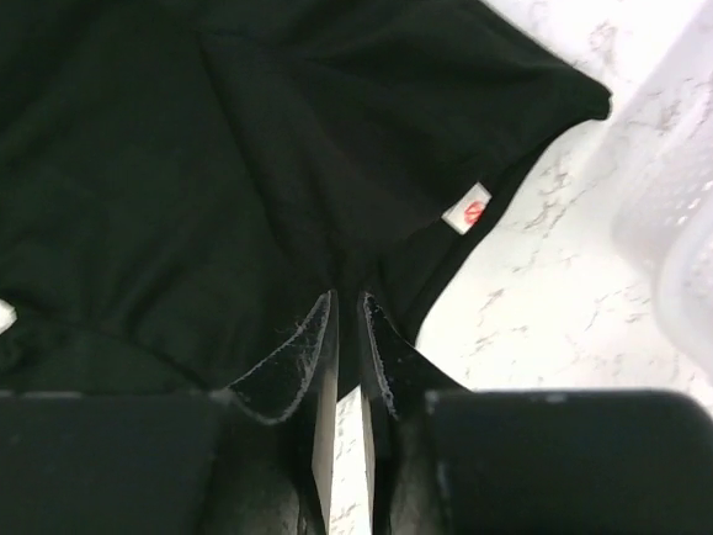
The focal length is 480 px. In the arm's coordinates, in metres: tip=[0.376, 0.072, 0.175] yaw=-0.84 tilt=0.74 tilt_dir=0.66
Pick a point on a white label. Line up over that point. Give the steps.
White label: at (463, 215)
Going straight down, the gripper lands at: (333, 241)
Gap right in the picture ≈ 0.083 m
Gap up in the picture ≈ 0.016 m
Picture right, in the arm's axes = (cos(yaw), sin(yaw)) = (cos(-0.84), sin(-0.84)) = (0.667, -0.745)
Picture up, in the arm's axes = (-sin(yaw), cos(yaw)) = (0.745, 0.667)
Move = gap right × picture right + gap up × picture up = 0.083 × (0.667, -0.745) + 0.016 × (0.745, 0.667) = (0.067, -0.051) m
New position = tip + move = (0.376, 0.072) + (0.067, -0.051) = (0.443, 0.021) m
Distance to move = √(0.067² + (-0.051)²) = 0.084 m
Lined up before moving (within 0.02 m)? 0.084 ≥ 0.02, so no
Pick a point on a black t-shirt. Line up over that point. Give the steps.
Black t-shirt: at (214, 134)
Going straight down, the gripper lands at: (333, 241)
Gap right in the picture ≈ -0.072 m
Gap up in the picture ≈ 0.066 m
Picture right, in the arm's axes = (cos(yaw), sin(yaw)) = (cos(-0.84), sin(-0.84)) = (0.667, -0.745)
Picture up, in the arm's axes = (-sin(yaw), cos(yaw)) = (0.745, 0.667)
Move = gap right × picture right + gap up × picture up = -0.072 × (0.667, -0.745) + 0.066 × (0.745, 0.667) = (0.001, 0.098) m
New position = tip + move = (0.376, 0.072) + (0.001, 0.098) = (0.377, 0.170) m
Distance to move = √(0.001² + 0.098²) = 0.098 m
Lined up before moving (within 0.02 m)? 0.098 ≥ 0.02, so no
